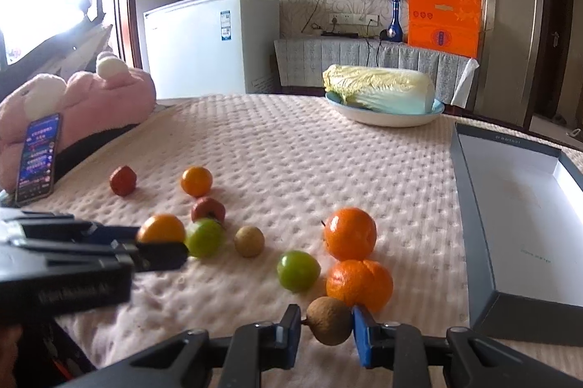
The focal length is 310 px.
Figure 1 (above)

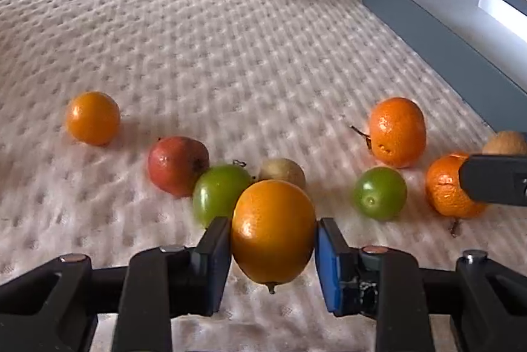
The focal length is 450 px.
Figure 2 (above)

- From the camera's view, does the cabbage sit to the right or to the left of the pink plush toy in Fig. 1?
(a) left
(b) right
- b
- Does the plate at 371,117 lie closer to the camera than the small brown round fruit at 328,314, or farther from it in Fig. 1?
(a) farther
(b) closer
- a
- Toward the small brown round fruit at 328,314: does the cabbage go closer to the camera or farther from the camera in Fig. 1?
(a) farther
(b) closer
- b
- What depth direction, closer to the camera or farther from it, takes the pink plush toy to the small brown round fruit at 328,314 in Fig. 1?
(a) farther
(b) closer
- b
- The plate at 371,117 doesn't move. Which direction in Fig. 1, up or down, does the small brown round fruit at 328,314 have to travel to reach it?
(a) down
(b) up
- b
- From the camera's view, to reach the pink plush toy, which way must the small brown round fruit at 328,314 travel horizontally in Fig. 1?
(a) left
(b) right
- a
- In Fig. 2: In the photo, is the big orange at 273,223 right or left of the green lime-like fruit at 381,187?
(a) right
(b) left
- b
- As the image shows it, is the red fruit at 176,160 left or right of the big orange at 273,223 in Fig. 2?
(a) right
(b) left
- b
